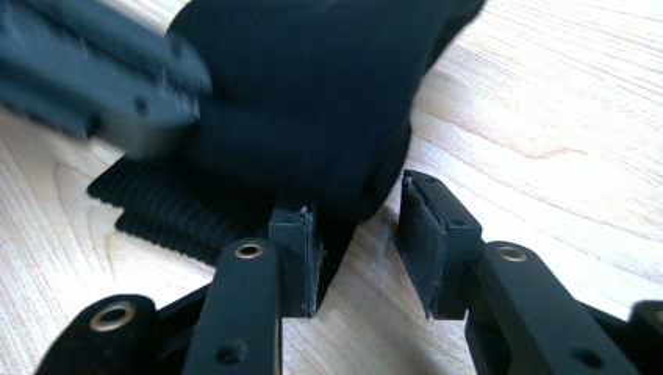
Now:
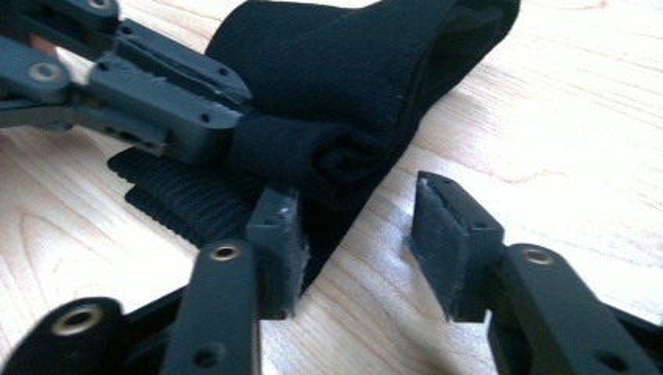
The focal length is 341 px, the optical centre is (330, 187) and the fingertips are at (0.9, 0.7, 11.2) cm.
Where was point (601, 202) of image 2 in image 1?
[618, 180]
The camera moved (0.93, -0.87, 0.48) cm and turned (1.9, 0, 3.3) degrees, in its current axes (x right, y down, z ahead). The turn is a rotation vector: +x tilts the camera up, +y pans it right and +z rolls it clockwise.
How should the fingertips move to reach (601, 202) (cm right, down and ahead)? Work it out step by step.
In image 1: (618, 180)
Lens distortion: small
With the camera's turn undone = (618, 180) rotated by (-1.9, 0, -3.3) degrees = (617, 175)
Shift in y = 175 − 202 = -27 px
Pixels from centre = 175 − 187 = -12 px
Depth = (focal length × move down − pixels from centre × move ahead) / shift = (341 × (-0.87) − (-12) × 0.48) / (-27) = (-296.67 − (-5.76)) / (-27) = -290.91 / (-27) = 10.8 cm
Right of the camera = (x − centre x) × depth / focal length = (601 − 330) × 10.8 / 341 = 8.6 cm
Down from the camera = (y − centre y) × depth / focal length = (202 − 187) × 10.8 / 341 = 0.5 cm
From the fingertips = (right, down, depth) − fingertips = (8.6, 0.5, 10.8) − (0.9, 0.7, 11.2) = (7.7, -0.2, -0.4) cm
Between the fingers? no
